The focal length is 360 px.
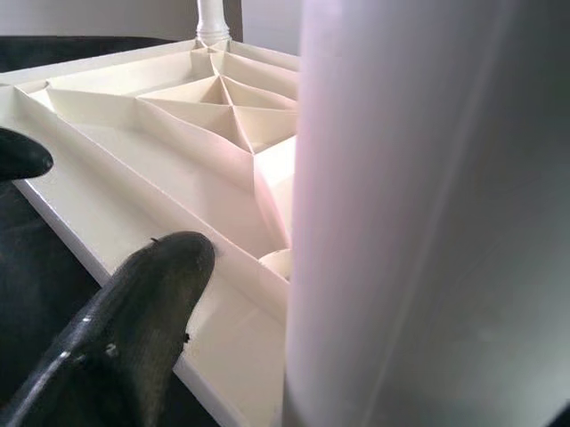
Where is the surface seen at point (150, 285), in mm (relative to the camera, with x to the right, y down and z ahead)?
(-25, 14, 68)

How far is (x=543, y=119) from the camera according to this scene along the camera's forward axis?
0.051m

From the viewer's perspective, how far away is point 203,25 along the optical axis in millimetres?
435

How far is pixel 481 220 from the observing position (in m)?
0.061

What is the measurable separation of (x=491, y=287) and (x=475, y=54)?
0.135ft

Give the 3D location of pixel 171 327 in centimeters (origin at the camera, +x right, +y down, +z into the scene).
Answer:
(-2.4, 2.5, 7.6)

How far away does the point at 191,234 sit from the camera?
96mm

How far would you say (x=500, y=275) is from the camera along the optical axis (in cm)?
6.4

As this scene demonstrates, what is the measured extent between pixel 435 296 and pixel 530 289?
0.016m

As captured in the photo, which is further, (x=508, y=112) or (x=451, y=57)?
(x=451, y=57)

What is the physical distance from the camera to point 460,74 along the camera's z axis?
7.4 centimetres

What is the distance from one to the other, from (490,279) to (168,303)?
6.3cm

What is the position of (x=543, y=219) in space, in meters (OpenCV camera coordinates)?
(0.041, 0.001, 0.056)

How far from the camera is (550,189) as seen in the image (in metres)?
0.054

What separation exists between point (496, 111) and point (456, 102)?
0.017 m

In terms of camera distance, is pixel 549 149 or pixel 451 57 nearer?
pixel 549 149

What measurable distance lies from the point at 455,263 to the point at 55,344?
0.076 m

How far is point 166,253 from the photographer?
78 millimetres

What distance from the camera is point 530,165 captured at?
2.13 inches
